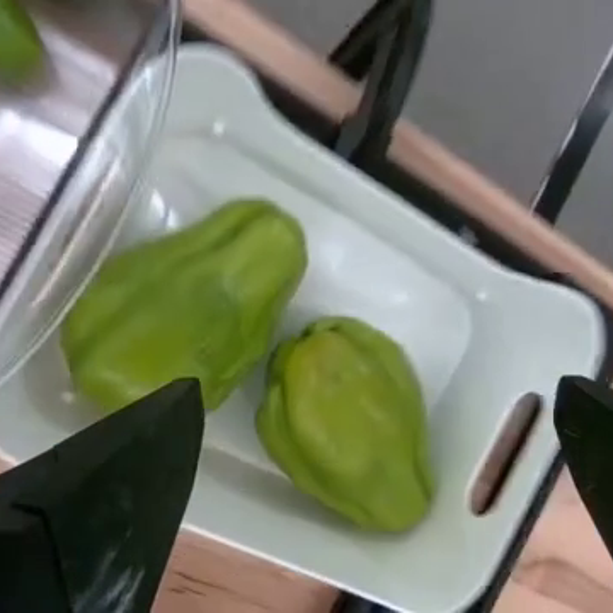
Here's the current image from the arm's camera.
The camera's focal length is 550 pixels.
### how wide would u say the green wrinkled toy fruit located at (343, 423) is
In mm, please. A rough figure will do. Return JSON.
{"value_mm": 70}

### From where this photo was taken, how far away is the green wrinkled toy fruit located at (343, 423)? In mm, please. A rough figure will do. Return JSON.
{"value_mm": 212}

